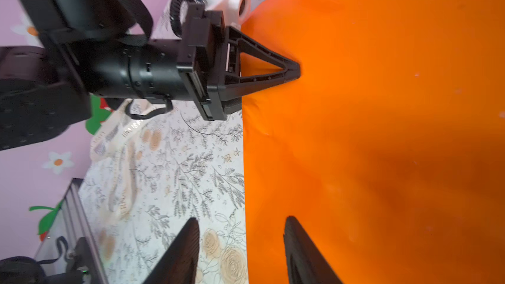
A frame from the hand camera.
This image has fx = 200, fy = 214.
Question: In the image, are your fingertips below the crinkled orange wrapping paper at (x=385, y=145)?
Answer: yes

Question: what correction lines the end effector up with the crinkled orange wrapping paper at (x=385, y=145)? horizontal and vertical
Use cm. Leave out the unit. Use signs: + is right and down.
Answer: [10.5, -0.5]

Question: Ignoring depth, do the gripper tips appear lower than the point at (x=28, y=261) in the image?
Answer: no

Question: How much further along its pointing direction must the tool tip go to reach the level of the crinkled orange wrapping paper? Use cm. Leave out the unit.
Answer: 5.5

